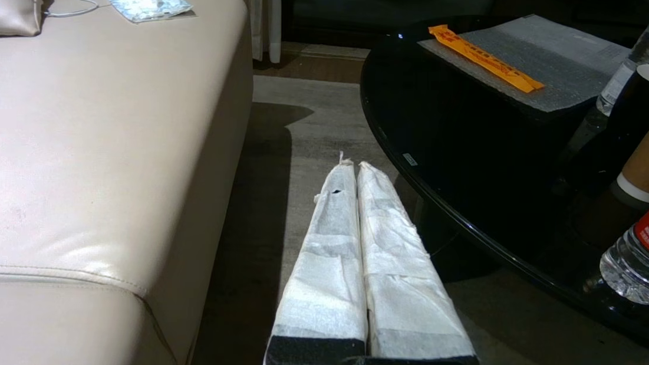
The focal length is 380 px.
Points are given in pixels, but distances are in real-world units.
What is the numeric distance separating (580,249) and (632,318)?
85mm

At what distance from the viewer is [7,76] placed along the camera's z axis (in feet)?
1.888

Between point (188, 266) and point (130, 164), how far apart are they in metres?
0.150

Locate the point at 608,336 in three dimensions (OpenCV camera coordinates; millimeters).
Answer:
(634, 345, 847)

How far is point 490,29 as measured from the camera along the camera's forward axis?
0.938 metres

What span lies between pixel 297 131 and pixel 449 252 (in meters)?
0.705

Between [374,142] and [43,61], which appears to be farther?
[374,142]

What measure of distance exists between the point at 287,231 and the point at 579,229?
66.4cm

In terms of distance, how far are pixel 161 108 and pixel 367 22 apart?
1.438m

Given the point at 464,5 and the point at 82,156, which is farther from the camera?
the point at 464,5

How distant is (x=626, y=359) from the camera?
812 millimetres

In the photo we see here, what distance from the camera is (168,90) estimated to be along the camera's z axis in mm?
593

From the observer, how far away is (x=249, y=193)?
1.073 meters

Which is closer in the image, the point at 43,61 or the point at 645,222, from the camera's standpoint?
the point at 645,222

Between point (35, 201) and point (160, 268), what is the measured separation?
0.531 feet

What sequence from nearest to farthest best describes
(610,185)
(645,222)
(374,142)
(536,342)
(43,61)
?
(645,222)
(610,185)
(43,61)
(536,342)
(374,142)

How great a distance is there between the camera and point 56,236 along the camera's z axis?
386 millimetres

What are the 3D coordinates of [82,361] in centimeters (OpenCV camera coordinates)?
(-19.9, 14.7, 30.4)

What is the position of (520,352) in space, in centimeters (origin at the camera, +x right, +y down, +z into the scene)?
(41.5, 36.2, 80.0)

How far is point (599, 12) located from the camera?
176.1 cm

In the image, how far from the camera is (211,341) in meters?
0.753

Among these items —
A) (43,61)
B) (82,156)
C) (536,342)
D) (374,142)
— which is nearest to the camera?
(82,156)

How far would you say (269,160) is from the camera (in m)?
1.190
